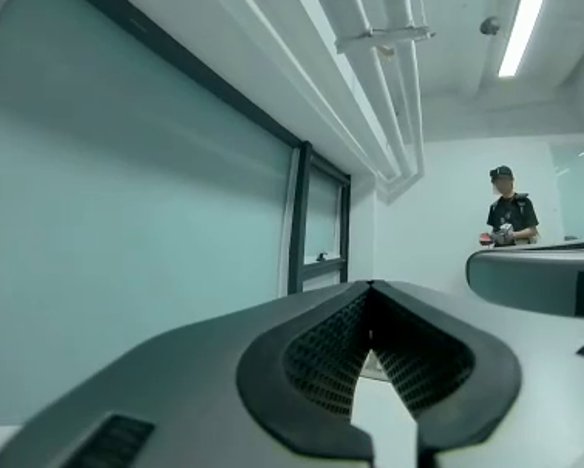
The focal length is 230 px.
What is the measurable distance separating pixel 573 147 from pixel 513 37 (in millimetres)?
2112

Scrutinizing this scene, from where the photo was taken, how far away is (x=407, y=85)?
98.5 cm

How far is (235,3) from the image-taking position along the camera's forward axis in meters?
0.544

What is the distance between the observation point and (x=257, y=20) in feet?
2.094

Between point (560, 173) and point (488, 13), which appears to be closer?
point (488, 13)

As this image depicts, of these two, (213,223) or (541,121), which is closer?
(213,223)

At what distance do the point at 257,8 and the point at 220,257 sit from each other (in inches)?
40.78

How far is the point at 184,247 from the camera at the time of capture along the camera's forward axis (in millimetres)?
966

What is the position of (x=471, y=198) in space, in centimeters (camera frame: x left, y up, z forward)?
(-222.4, 34.8, 232.9)

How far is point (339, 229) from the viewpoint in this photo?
7.343 ft

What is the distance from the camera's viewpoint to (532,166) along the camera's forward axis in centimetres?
185.3

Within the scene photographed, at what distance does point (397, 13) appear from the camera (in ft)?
1.797

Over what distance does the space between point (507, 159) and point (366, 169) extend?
208.4 cm

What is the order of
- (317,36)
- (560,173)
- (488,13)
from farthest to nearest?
(560,173) > (488,13) > (317,36)

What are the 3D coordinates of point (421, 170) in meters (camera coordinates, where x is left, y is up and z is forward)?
(-1.571, 0.744, 2.494)

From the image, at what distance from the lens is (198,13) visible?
0.542m

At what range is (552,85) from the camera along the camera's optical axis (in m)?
1.505

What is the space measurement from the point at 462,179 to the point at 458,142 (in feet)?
1.793

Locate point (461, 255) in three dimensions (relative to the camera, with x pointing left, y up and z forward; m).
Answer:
(-2.022, -0.376, 2.419)

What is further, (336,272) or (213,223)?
(336,272)

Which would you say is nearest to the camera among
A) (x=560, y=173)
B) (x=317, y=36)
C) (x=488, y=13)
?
(x=317, y=36)

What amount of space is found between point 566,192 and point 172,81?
3960 mm

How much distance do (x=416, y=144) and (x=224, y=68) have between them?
1690 millimetres
